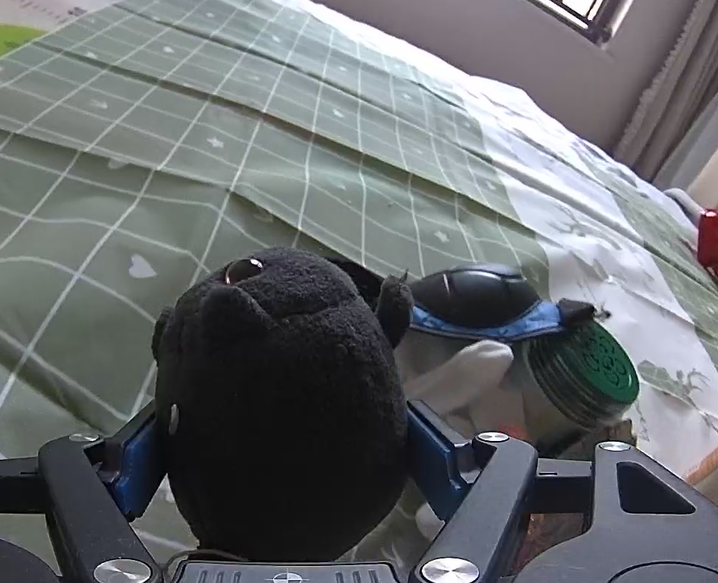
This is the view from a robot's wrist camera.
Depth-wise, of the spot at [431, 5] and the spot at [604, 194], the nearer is the spot at [604, 194].
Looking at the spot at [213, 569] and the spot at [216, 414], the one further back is the spot at [216, 414].
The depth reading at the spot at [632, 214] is ninety centimetres.
